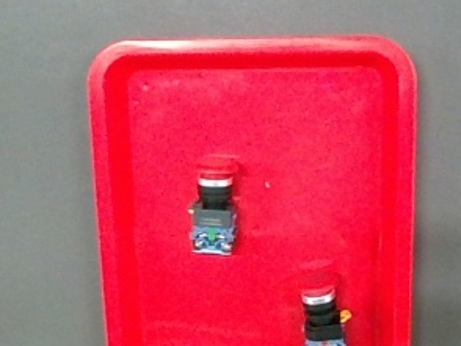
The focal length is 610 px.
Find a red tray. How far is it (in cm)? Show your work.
Pixel: (312, 115)
Edges: (99, 229), (411, 229)
Size in the image = 411 − 99 = 312 px
Physical size ≈ 26.7 cm
Depth = focal length × physical size / size in the image = 610 × 26.7 / 312 = 52.2 cm
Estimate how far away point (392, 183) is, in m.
0.507
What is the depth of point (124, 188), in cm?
52.6
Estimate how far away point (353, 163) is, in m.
0.518
